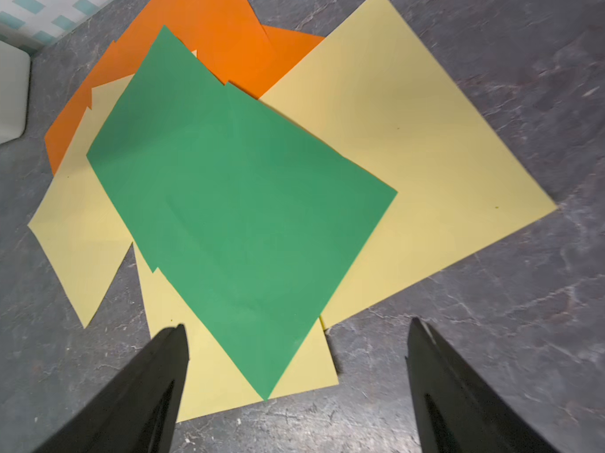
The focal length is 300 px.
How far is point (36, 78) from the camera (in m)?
0.495
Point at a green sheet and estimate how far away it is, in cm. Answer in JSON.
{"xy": [249, 211], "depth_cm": 27.0}
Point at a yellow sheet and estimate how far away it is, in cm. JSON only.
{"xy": [370, 94], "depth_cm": 23.3}
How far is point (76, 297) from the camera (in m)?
0.372
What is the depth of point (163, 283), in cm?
30.9
